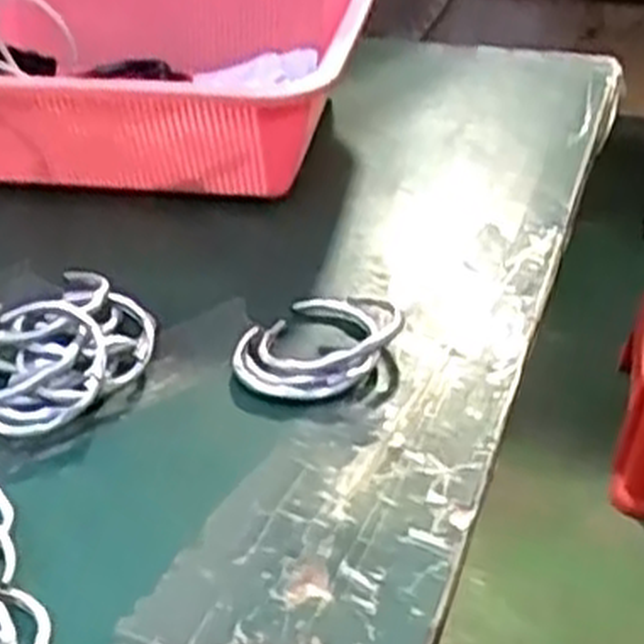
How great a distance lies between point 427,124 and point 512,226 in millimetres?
150

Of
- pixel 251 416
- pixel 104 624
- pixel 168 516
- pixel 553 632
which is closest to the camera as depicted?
pixel 104 624

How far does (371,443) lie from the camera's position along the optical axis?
0.432 metres

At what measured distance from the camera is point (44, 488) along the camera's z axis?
413 millimetres

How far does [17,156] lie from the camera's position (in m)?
0.585

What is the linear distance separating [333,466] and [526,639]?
2.986ft

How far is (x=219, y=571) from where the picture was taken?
378mm

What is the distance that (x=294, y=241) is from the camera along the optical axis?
0.566m

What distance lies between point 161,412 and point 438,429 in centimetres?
12.0

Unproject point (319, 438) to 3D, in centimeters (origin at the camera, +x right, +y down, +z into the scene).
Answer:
(-0.1, 4.9, 43.6)

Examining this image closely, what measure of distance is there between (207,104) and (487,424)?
8.70 inches

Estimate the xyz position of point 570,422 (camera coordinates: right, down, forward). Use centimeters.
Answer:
(39.3, 16.1, 165.8)

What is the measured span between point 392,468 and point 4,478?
6.31 inches

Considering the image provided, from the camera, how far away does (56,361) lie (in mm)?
452

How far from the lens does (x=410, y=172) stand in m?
0.608

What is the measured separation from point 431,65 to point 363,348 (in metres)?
0.356

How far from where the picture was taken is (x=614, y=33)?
2167mm

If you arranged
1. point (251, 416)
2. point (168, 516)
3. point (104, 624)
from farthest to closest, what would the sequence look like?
point (251, 416) > point (168, 516) > point (104, 624)

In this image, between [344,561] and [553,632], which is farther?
[553,632]

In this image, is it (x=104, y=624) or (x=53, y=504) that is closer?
(x=104, y=624)

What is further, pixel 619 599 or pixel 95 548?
pixel 619 599

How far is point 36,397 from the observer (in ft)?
1.463

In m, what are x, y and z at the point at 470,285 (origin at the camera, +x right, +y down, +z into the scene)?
(0.073, -0.018, 0.518)
